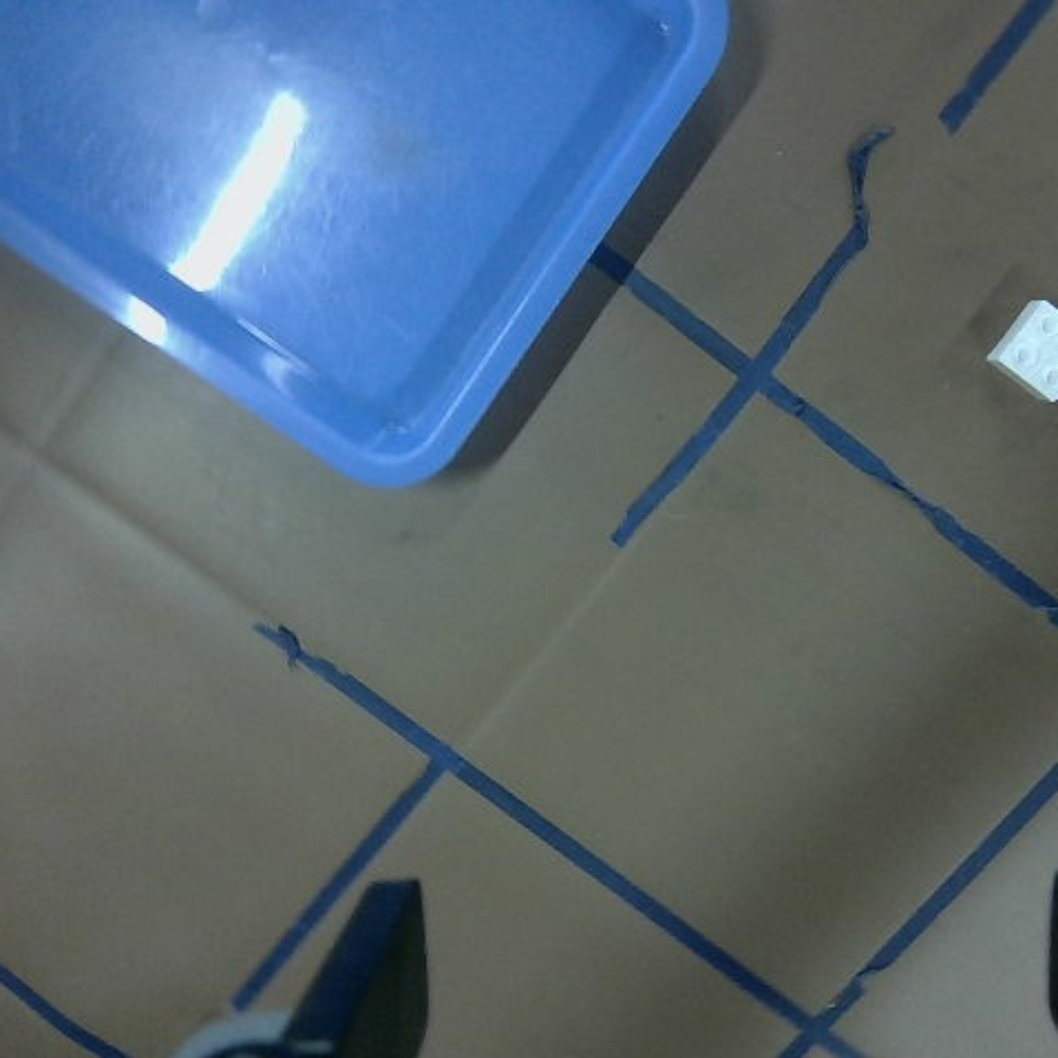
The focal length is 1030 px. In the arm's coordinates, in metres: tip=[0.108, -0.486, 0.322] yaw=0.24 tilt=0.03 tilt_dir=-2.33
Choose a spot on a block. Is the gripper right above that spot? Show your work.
Block: at (1045, 347)
Going straight down, the gripper lands at: (698, 566)
Offset right in the picture ≈ 0.150 m
Offset up in the picture ≈ 0.096 m
Picture right, in the arm's axes = (cos(yaw), sin(yaw)) = (cos(0.24), sin(0.24)) = (0.971, 0.238)
Picture up, in the arm's axes = (-sin(yaw), cos(yaw)) = (-0.238, 0.971)
Move = offset right * picture right + offset up * picture up = 0.150 * (0.971, 0.238) + 0.096 * (-0.238, 0.971) = (0.123, 0.129) m
Target = tip + move = (0.108, -0.486) + (0.123, 0.129) = (0.231, -0.357) m
Length of the move = sqrt(0.123^2 + 0.129^2) = 0.178 m
Lined up (within 0.02 m)? 0.178 >= 0.02, so no
